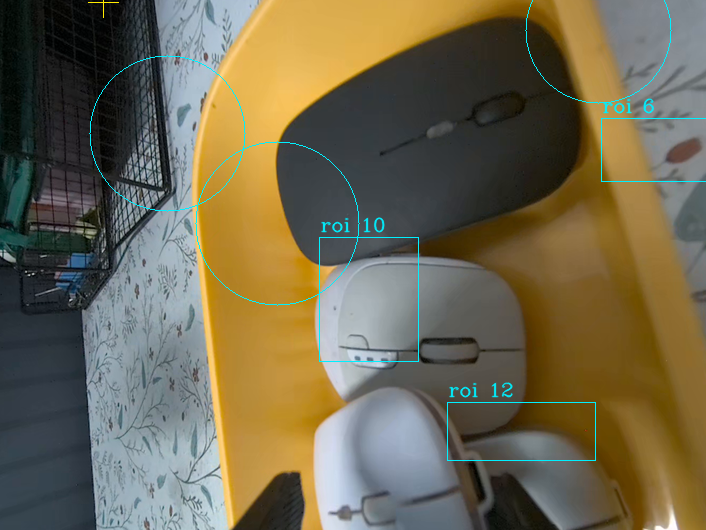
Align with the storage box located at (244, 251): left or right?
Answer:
left
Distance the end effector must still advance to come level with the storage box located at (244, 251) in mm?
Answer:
around 102 mm
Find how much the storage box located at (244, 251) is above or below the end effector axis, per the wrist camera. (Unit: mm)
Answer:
24 mm up
